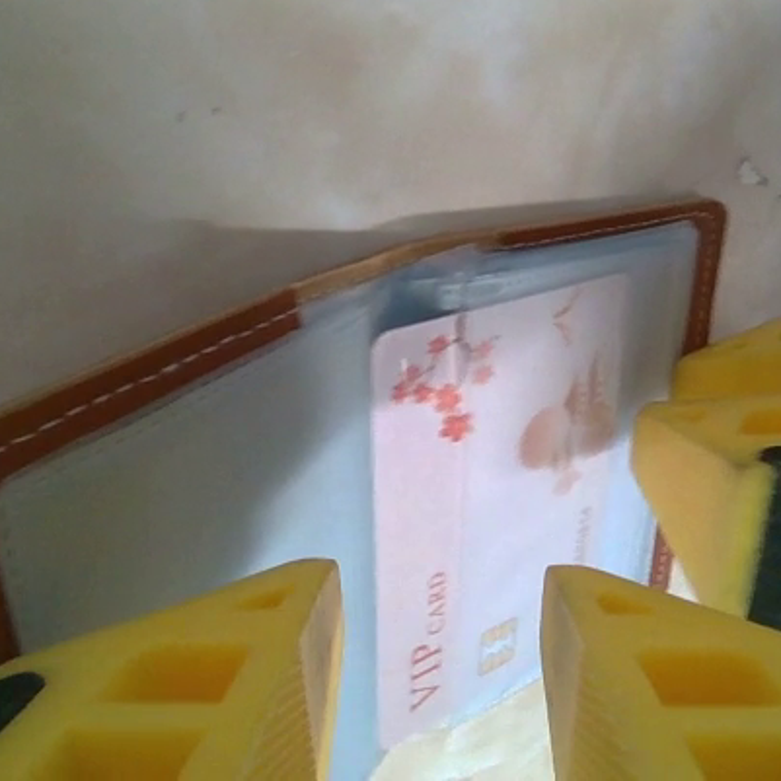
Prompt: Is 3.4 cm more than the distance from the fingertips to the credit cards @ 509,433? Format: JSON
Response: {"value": false}

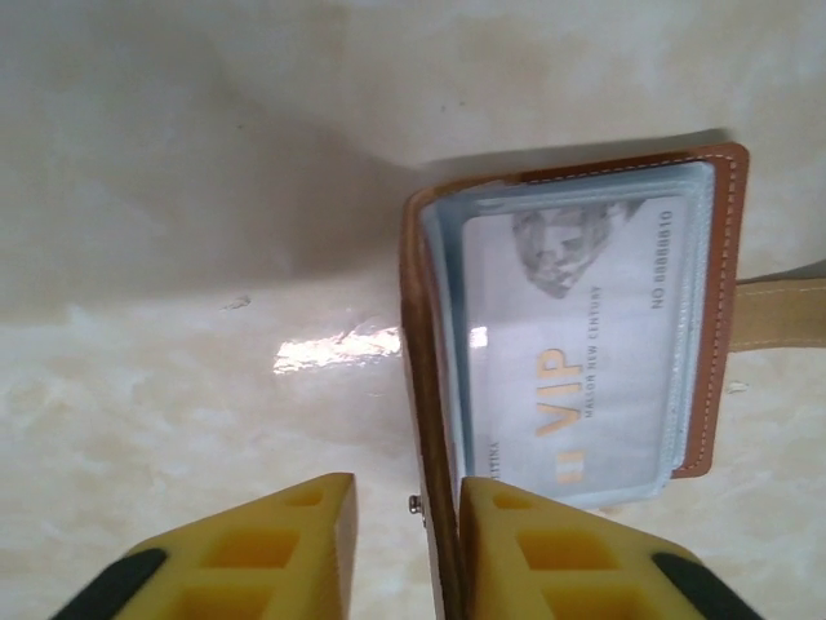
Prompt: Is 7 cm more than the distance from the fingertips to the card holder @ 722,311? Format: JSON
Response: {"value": false}

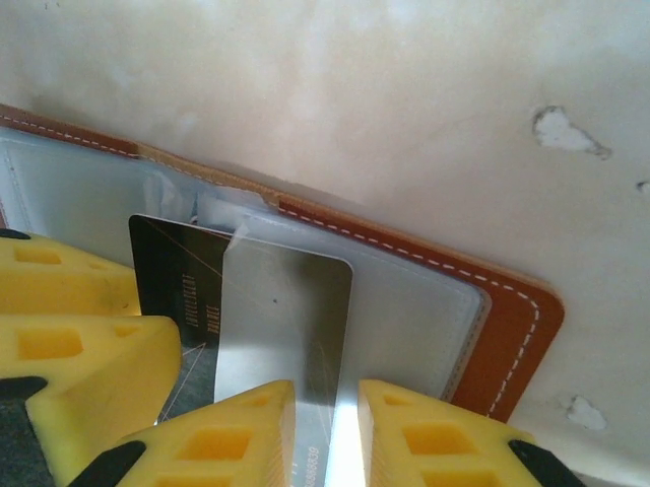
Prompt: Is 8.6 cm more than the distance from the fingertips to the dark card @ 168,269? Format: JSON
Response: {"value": true}

